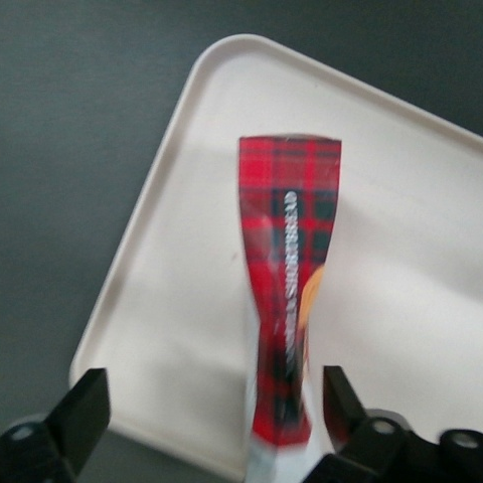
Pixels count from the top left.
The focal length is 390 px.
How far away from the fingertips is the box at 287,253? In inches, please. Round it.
The gap is 2 inches.
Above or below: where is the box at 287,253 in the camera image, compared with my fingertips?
In the camera image, the box at 287,253 is above the fingertips.
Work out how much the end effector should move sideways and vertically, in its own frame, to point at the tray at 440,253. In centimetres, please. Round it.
The gripper should go 14 centimetres right and 3 centimetres up.
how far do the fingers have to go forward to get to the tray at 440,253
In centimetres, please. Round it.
Roughly 10 centimetres ahead of the tips.
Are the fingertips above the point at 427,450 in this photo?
Yes.
